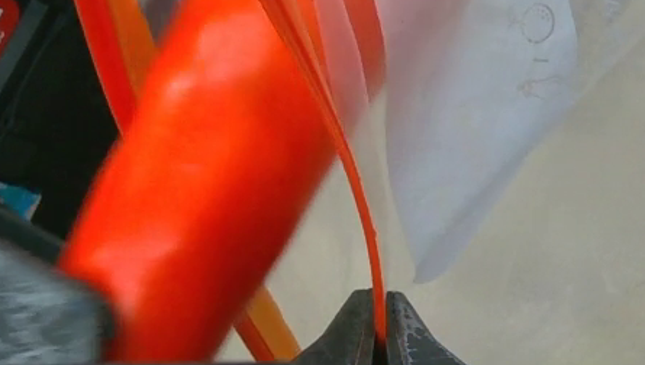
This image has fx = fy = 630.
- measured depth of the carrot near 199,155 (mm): 120
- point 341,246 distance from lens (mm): 398
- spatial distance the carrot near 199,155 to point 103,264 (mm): 25
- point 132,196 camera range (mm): 120
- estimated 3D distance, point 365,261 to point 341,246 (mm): 21
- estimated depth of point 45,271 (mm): 106
